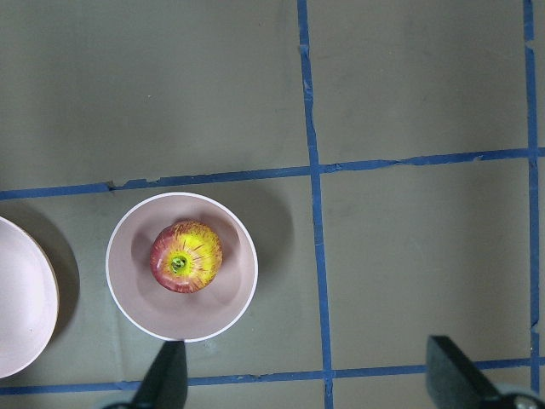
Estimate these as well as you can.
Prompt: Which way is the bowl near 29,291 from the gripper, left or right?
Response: left

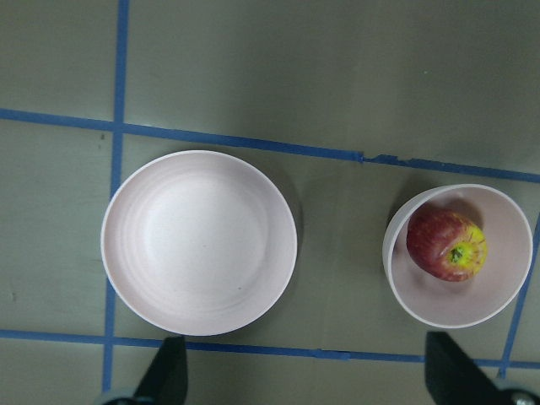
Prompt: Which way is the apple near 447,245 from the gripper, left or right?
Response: right

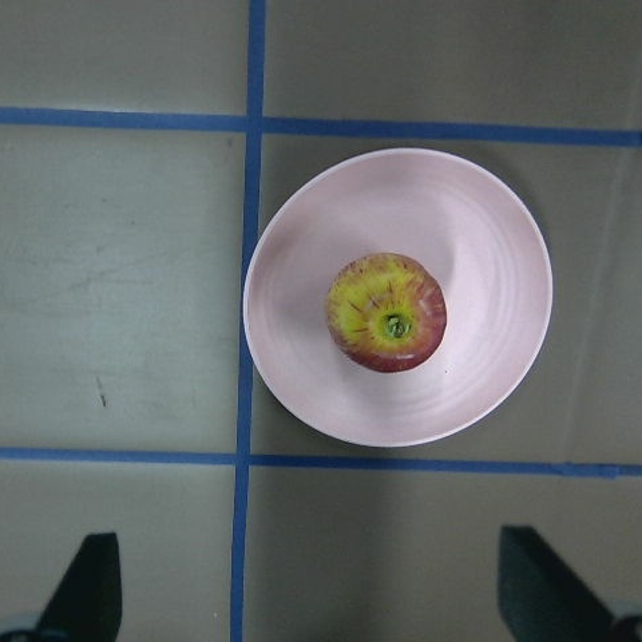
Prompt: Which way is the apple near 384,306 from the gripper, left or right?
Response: right

